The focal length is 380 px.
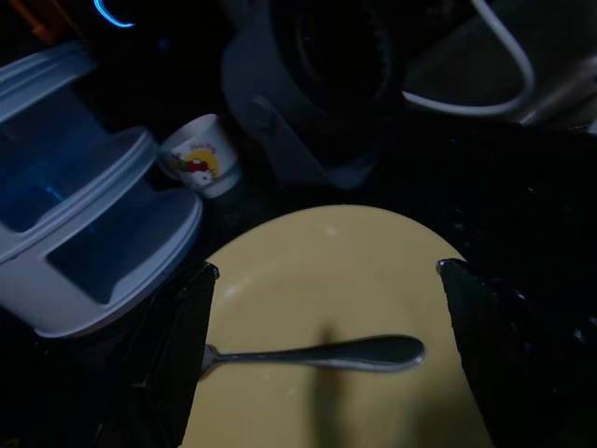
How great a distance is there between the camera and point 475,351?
0.085 meters

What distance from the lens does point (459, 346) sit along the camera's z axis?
93 millimetres

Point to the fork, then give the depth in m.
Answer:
(317, 355), 0.204 m

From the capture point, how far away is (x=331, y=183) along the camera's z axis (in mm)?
334

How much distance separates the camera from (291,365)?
0.686 ft

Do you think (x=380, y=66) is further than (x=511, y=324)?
Yes

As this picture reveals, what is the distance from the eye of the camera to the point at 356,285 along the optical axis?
0.234 meters

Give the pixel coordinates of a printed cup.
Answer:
(201, 164)

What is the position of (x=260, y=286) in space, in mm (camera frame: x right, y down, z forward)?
(-30, 47, 270)

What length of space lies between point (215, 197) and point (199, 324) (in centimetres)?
36.8

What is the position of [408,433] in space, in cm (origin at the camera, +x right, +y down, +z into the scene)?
(4.4, 8.9, 15.7)

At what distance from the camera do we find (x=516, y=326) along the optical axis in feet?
0.237

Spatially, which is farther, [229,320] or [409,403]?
[229,320]

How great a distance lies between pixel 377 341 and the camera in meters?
0.194

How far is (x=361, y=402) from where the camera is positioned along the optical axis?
6.98 inches

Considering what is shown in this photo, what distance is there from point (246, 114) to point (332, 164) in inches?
3.63

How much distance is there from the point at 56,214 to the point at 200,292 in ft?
0.976

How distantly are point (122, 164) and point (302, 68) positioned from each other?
8.07 inches
